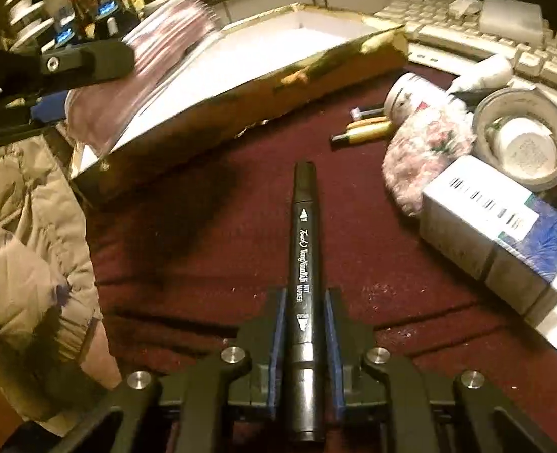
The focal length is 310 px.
Find a blue-and-white carton and give the pixel. (504, 236)
How far are the point at (41, 198) and the dark red tablecloth near (218, 255) from each other? I need it in centimetres. Number only. 30.3
Point to a tape roll, then give the depth in centimetres. (525, 139), 11.3 centimeters
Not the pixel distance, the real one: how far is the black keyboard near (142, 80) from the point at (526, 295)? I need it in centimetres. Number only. no black keyboard visible
